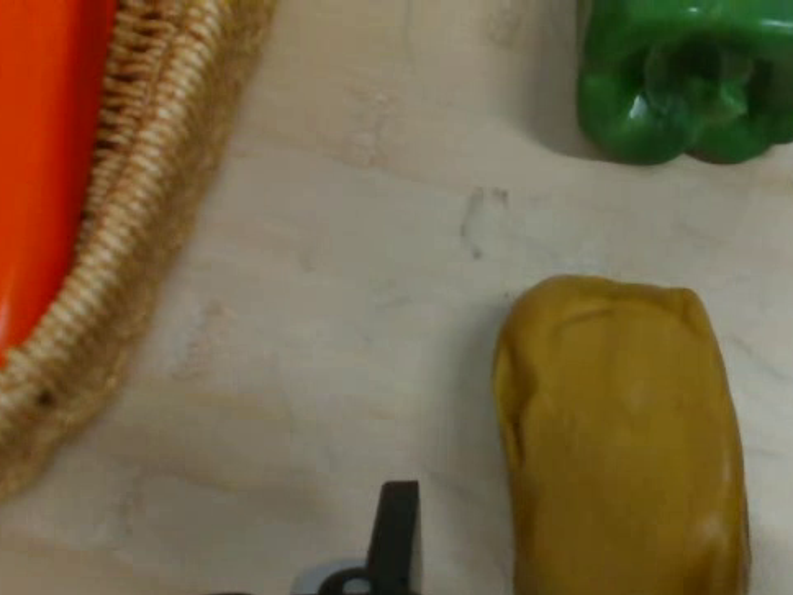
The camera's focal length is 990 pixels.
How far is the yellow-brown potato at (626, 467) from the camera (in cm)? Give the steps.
True size ≈ 4.9 cm
Opposite edges: (511, 479), (742, 455)
Size in pixels = √((742 - 511)² + (479 - 455)²) = 232 px
Depth = focal length × true size / size in pixels = 990 × 4.9 / 232 = 20.9 cm
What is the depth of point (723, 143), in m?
0.271
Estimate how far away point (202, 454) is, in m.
0.252
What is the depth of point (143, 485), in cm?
25.0
